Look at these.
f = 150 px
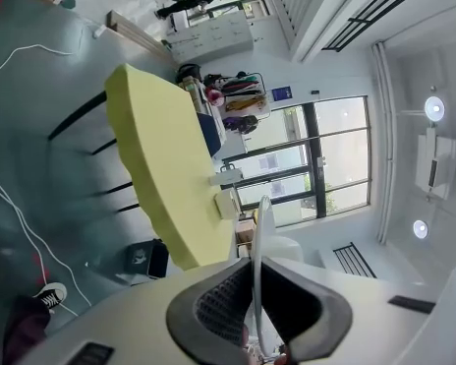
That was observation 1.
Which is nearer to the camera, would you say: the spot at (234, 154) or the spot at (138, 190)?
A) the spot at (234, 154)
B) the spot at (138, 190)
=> B
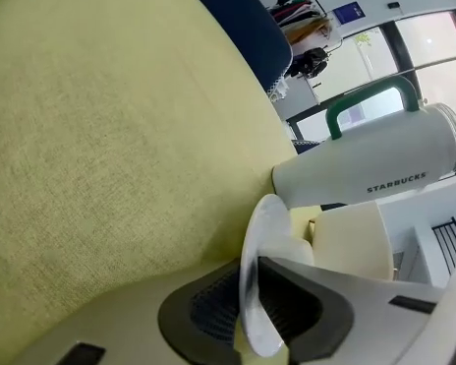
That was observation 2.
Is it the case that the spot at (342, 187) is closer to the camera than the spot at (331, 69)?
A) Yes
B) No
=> A
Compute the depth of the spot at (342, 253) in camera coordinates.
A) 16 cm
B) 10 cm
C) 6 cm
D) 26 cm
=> A
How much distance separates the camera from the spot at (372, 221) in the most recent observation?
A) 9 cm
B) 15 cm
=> B
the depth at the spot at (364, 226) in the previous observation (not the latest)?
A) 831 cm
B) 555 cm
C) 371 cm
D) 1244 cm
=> C
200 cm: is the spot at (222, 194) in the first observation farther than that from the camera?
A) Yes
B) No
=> B
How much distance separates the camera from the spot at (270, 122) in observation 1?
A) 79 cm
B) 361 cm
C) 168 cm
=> B
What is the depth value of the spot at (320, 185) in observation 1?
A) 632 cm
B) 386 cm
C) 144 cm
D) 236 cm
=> B
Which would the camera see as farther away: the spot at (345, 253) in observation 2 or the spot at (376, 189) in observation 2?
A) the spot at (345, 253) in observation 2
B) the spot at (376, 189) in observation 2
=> A
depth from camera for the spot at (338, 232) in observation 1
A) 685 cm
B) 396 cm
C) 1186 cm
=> B
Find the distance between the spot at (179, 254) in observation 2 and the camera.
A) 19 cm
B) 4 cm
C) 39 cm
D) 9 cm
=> D
